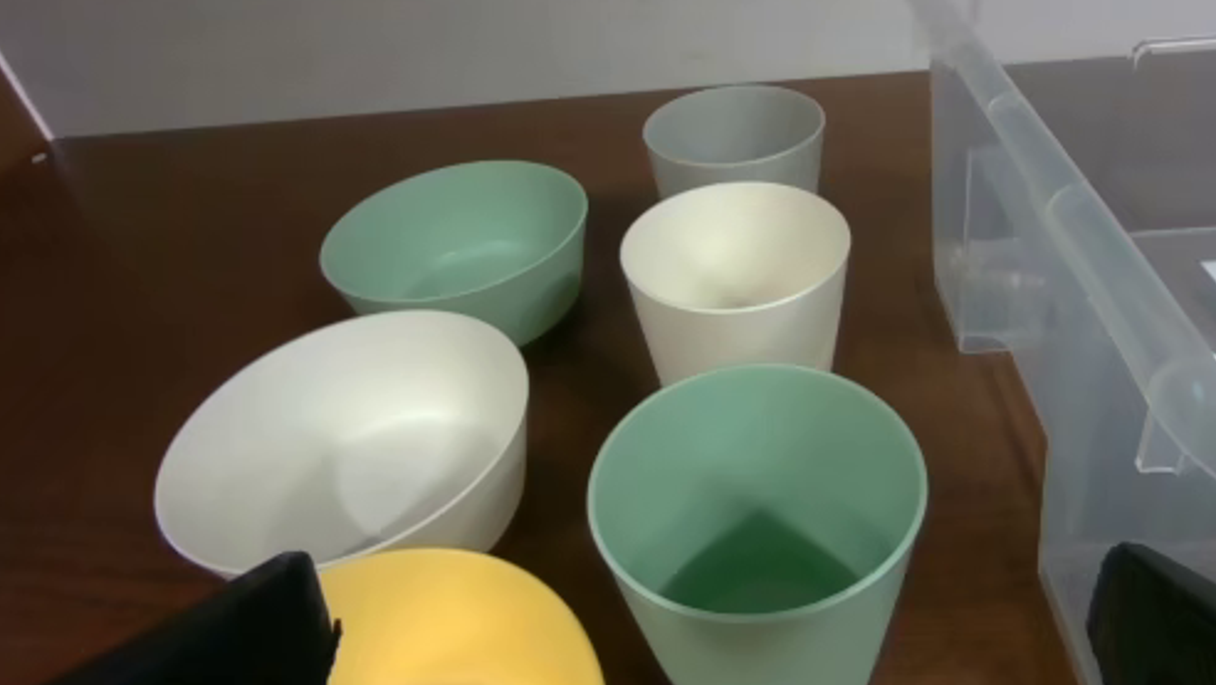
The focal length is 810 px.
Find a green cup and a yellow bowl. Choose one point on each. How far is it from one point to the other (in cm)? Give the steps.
Green cup: at (757, 476), depth ≈ 23.2 cm
Yellow bowl: at (465, 673), depth ≈ 23.3 cm
Gap across the image ≈ 10.3 cm
Depth gap = 23.3 − 23.2 = 0.1 cm
Total distance = √(gap across the image² + depth gap²) = √(10.3² + 0.1²) = 10.3 cm
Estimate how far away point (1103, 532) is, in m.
0.196
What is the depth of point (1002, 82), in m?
0.212
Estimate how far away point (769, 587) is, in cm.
24.9
